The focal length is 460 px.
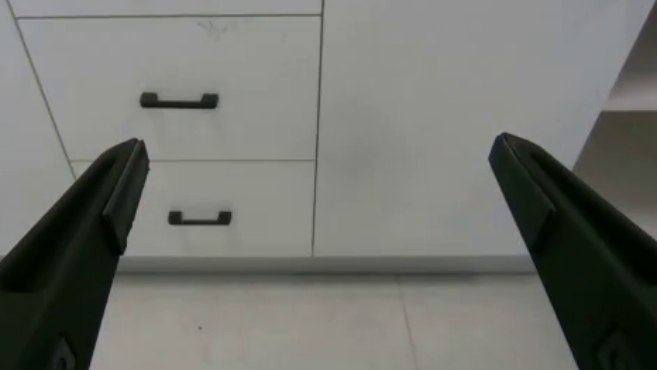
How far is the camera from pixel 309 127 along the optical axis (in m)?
0.662

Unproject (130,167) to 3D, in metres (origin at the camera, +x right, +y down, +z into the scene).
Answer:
(-0.050, -0.004, 0.114)

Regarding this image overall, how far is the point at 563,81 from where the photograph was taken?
640 mm

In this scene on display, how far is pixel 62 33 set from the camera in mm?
557

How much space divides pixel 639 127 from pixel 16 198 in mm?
1242

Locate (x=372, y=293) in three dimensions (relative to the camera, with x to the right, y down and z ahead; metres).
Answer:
(0.081, 0.206, 0.901)

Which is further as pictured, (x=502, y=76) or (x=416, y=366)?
(x=416, y=366)

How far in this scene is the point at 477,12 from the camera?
1.878 ft

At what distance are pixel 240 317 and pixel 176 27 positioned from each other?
51.6 centimetres

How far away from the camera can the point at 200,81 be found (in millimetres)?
608

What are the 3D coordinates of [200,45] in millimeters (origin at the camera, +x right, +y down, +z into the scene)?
(-163, -176, 577)

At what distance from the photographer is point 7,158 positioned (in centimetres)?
67.2

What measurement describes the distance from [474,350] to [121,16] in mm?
764

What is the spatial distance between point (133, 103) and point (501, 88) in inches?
19.65

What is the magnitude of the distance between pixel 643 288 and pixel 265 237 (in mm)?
735

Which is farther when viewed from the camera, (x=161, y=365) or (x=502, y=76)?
(x=161, y=365)

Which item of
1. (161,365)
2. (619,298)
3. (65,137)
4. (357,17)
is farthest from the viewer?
(161,365)

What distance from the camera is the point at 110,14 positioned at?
547 mm

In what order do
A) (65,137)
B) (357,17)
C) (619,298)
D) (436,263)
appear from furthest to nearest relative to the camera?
(436,263), (65,137), (357,17), (619,298)

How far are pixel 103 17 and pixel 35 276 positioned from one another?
56.2 centimetres

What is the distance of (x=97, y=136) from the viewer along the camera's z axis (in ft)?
2.142

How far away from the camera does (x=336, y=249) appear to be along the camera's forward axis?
2.685 ft

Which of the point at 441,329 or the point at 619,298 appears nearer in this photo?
the point at 619,298
